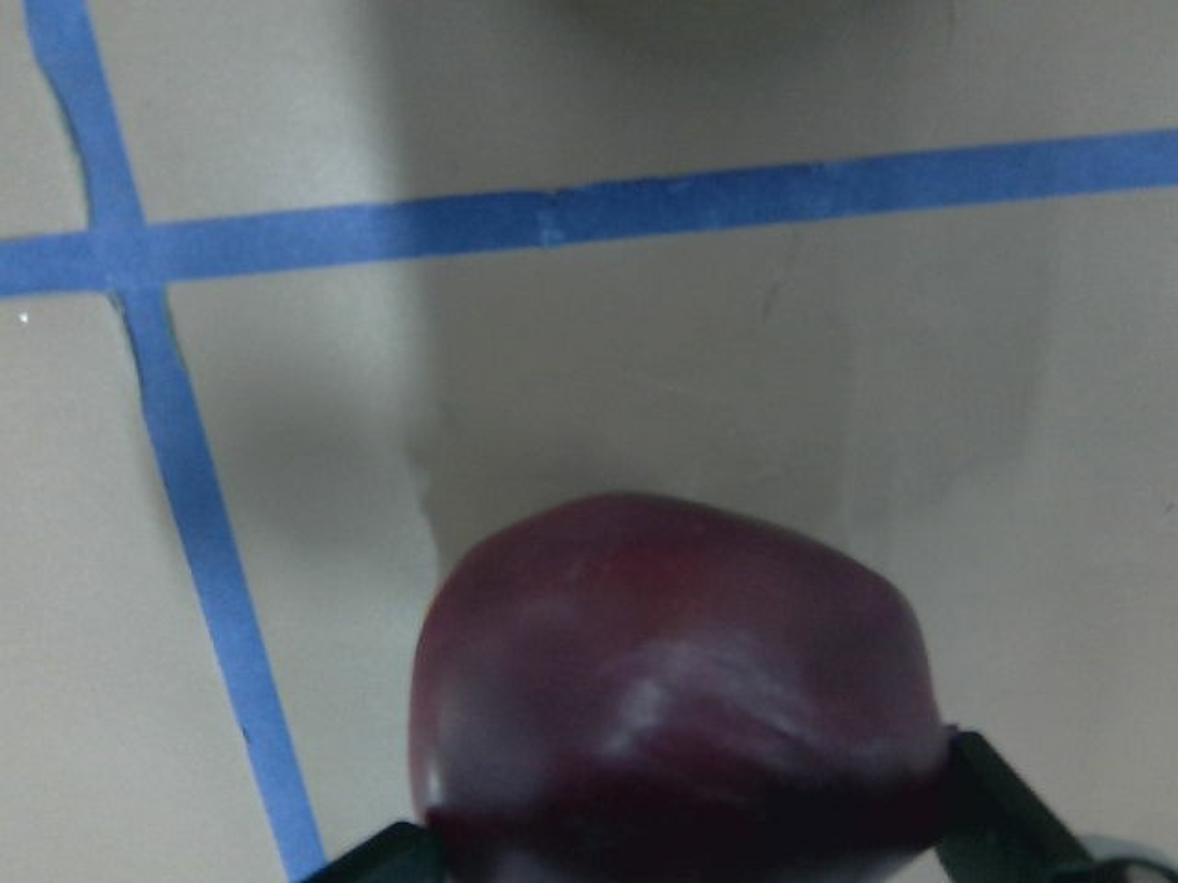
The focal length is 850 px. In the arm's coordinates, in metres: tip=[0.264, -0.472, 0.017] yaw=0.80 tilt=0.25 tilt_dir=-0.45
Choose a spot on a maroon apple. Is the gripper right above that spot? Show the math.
Maroon apple: pixel (669, 690)
Going straight down, the gripper lands at: (641, 669)
Gap right in the image ≈ -0.002 m
Gap up in the image ≈ 0.030 m, ignoring height (the point only appears below the landing spot because of the viewpoint)
Image right, in the arm's axes = (cos(yaw), sin(yaw)) = (cos(0.80), sin(0.80)) = (0.697, 0.717)
Image up, in the arm's axes = (-sin(yaw), cos(yaw)) = (-0.717, 0.697)
Move = gap right · image right + gap up · image up = -0.002 · (0.697, 0.717) + 0.030 · (-0.717, 0.697) = (-0.023, 0.019) m
Goal = tip + move = (0.264, -0.472) + (-0.023, 0.019) = (0.241, -0.453) m
Length of the move = √((-0.023)² + 0.019²) = 0.030 m
Lined up (within 0.02 m)? 0.030 ≥ 0.02, so no
